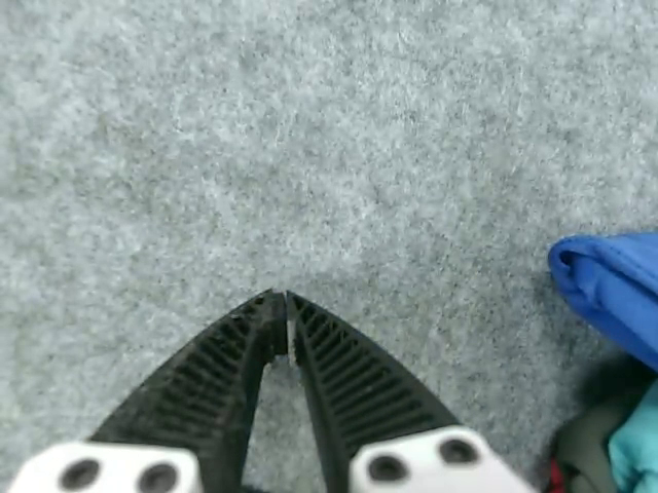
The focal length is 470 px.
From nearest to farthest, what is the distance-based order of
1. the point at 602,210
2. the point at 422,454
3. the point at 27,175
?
the point at 422,454 < the point at 27,175 < the point at 602,210

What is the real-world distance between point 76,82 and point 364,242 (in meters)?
0.10

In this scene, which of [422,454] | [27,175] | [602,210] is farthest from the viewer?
[602,210]

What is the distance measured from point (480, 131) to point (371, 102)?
3.8 cm

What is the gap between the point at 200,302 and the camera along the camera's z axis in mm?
139

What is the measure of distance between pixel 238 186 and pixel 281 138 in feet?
0.07

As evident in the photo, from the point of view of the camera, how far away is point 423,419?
0.08 m

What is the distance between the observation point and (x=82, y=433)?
132 millimetres

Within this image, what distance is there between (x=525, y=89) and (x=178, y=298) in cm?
13.3

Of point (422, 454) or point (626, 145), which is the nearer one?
point (422, 454)

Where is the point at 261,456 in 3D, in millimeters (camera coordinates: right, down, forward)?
(-18, 65, 140)

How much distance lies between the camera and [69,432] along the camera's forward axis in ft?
0.43

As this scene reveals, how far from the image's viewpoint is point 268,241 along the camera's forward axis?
143mm

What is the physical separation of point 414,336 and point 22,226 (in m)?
0.12

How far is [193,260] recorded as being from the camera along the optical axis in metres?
0.14

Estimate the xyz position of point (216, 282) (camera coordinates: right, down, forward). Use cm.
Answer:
(-3.2, 1.3, 14.0)

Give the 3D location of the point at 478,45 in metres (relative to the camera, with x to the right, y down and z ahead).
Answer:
(0.052, -0.065, 0.158)

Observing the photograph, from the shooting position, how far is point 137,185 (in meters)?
0.14

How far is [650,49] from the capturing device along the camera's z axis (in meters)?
0.17

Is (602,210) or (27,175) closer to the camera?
(27,175)

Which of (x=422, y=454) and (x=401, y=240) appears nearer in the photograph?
(x=422, y=454)

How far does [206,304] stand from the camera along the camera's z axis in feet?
0.46

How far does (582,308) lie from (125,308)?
5.06 inches
